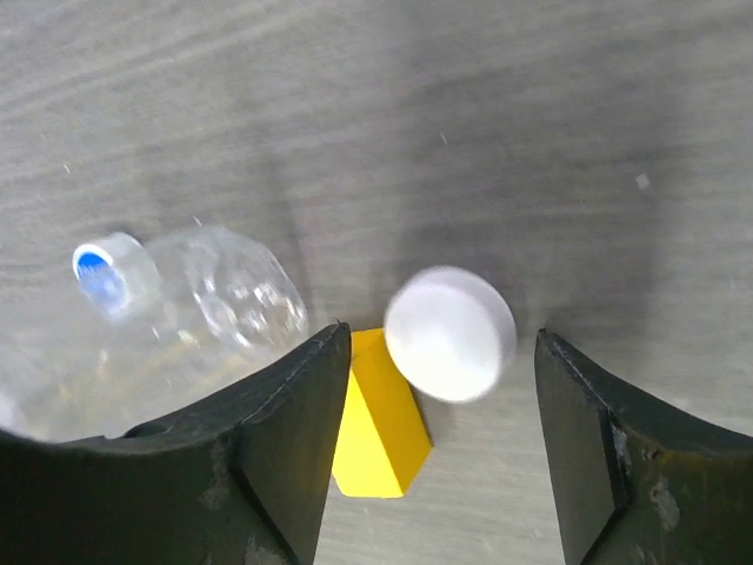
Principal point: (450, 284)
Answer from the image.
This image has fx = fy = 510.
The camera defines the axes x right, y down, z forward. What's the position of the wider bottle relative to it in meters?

(-0.191, 0.041, 0.256)

